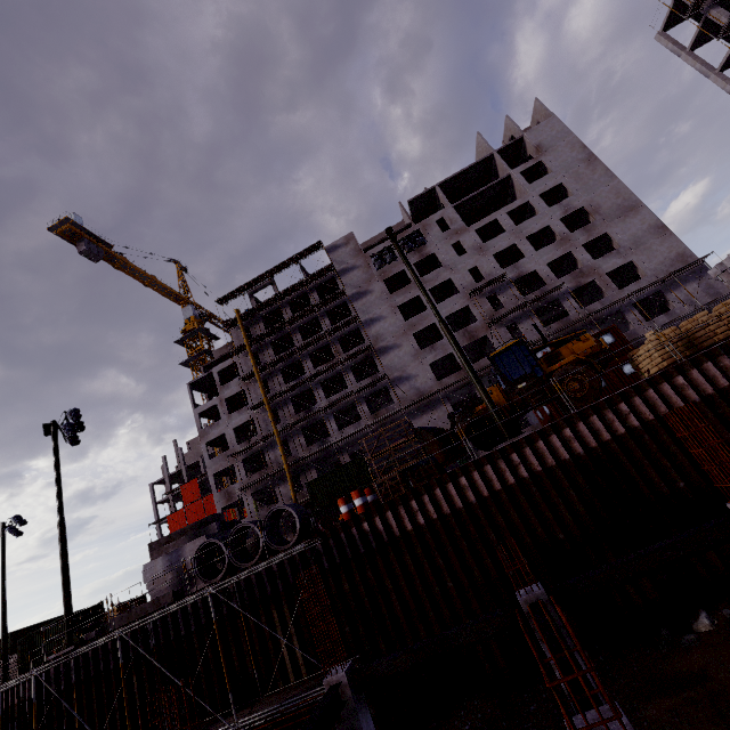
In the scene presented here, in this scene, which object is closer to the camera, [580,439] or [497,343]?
[580,439]

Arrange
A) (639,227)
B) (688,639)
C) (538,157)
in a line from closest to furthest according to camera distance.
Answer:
1. (688,639)
2. (639,227)
3. (538,157)

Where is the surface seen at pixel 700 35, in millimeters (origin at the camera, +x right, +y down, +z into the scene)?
(33333, -32653, 36219)

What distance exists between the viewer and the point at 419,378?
129 ft

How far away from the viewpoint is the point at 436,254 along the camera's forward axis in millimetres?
43188

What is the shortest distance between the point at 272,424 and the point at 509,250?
111 ft

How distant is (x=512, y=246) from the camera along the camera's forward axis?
42344 millimetres

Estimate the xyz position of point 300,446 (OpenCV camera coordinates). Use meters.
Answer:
(-7.19, 9.11, 40.75)

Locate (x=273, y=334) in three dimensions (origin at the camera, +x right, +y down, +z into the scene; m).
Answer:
(-11.58, -3.81, 46.03)

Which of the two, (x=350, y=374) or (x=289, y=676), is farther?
(x=350, y=374)

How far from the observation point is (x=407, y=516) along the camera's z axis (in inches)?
527

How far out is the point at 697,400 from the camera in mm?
11969

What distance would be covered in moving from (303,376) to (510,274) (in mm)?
25928

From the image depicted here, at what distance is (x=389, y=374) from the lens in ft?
132

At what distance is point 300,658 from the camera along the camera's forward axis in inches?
510

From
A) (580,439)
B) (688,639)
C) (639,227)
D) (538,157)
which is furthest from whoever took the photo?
(538,157)

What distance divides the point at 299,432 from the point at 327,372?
297 inches

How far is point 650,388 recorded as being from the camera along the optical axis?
12.4 metres

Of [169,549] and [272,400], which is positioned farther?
[272,400]

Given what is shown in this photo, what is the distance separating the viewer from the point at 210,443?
45.9m

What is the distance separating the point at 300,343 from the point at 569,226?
3521cm

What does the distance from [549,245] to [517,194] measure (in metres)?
9.51

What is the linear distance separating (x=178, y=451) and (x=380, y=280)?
5608 cm
